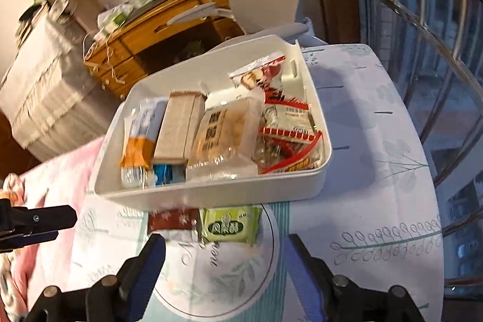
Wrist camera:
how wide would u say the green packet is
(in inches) 1.6 inches
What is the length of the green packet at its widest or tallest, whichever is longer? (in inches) 2.8 inches
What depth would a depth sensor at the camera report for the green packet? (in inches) 10.2 inches
